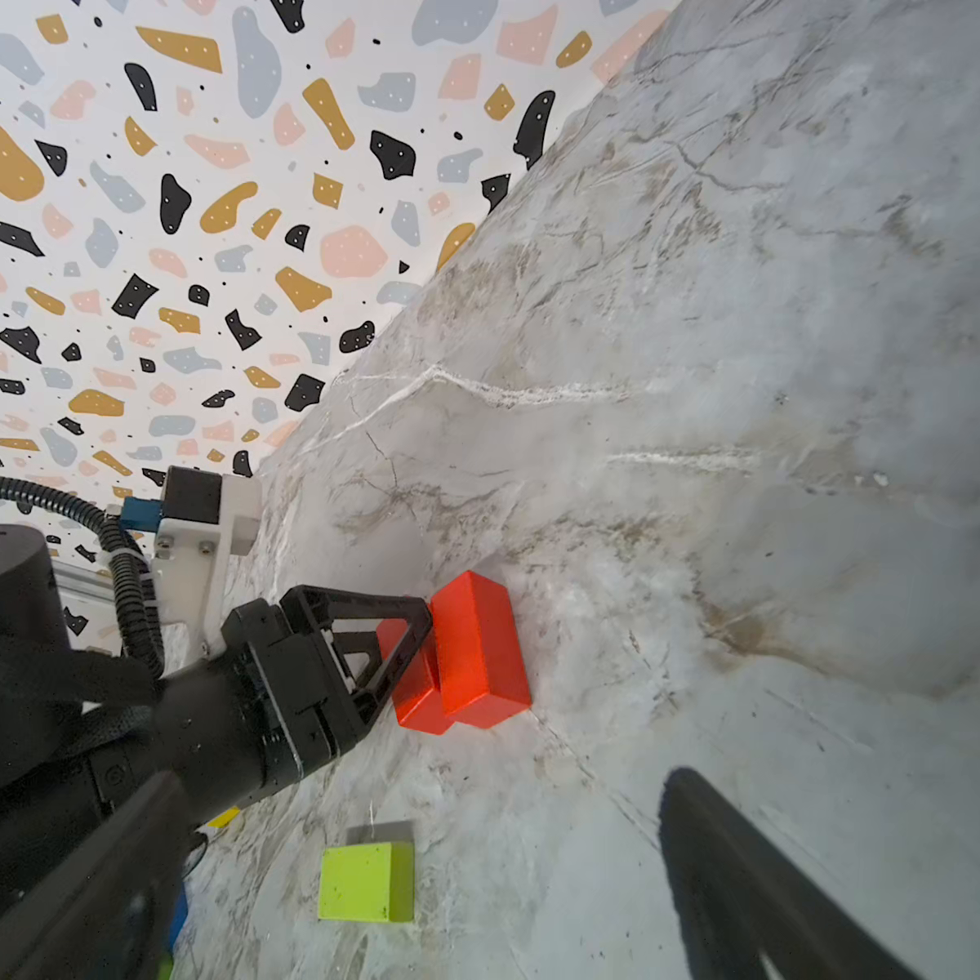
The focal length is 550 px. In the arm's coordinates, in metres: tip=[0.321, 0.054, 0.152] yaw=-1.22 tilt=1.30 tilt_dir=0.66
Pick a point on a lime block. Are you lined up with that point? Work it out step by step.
Lime block: at (365, 883)
Spot straight below the gripper: (763, 869)
Error right in the image ≈ -0.180 m
Error up in the image ≈ 0.011 m (as if seen from straight overhead; perspective puts the point's pixel below the landing spot)
Image right, in the arm's axes = (cos(yaw), sin(yaw)) = (cos(-1.22), sin(-1.22)) = (0.344, -0.939)
Image up, in the arm's axes = (-sin(yaw), cos(yaw)) = (0.939, 0.344)
Move = error right * image right + error up * image up = -0.180 * (0.344, -0.939) + 0.011 * (0.939, 0.344) = (-0.052, 0.173) m
Target = tip + move = (0.321, 0.054) + (-0.052, 0.173) = (0.269, 0.227) m
Length of the move = sqrt((-0.052)^2 + 0.173^2) = 0.181 m
Lined up (within 0.02 m)? 0.181 >= 0.02, so no
